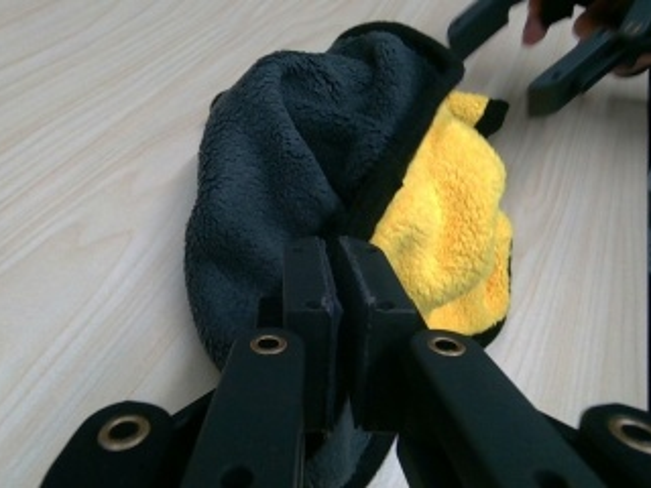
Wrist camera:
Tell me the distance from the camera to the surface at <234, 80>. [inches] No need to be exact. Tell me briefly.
11 in from the camera.
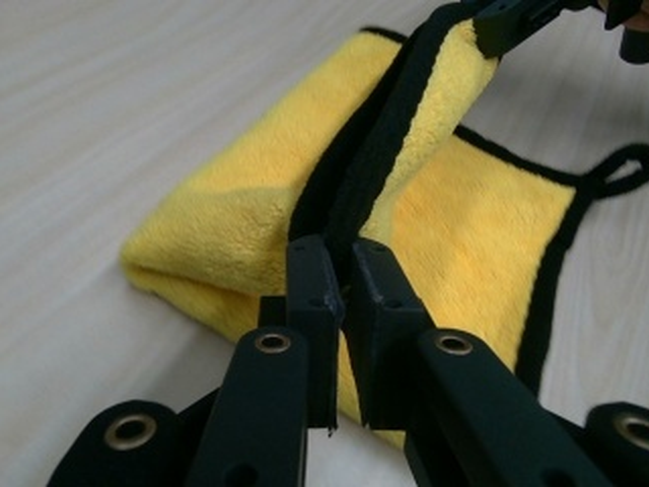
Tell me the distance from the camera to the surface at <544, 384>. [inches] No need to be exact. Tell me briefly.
8 in from the camera.
